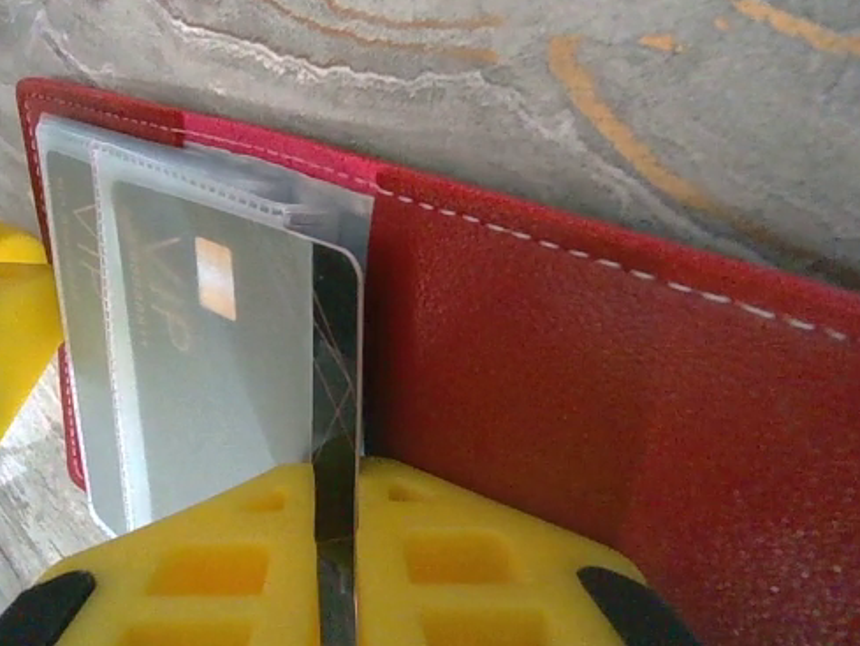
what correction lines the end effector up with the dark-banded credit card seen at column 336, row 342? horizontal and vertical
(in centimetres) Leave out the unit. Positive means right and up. (0.0, 2.4)
